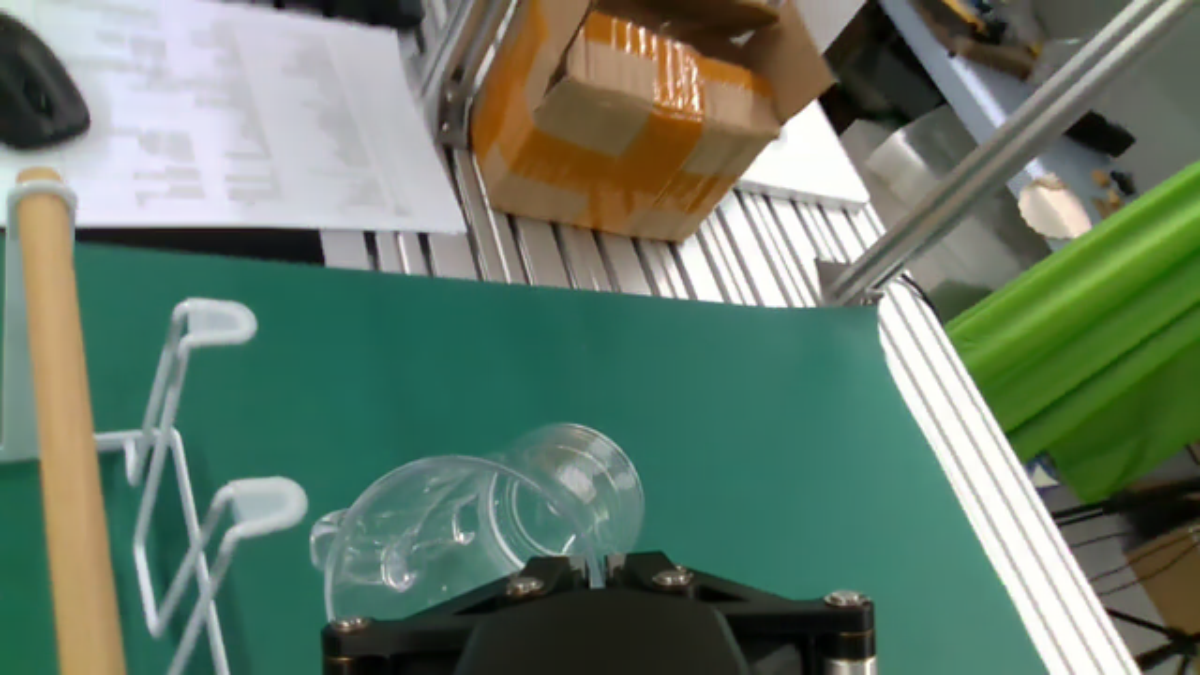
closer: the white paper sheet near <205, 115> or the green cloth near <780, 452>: white paper sheet
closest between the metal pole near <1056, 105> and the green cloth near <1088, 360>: metal pole
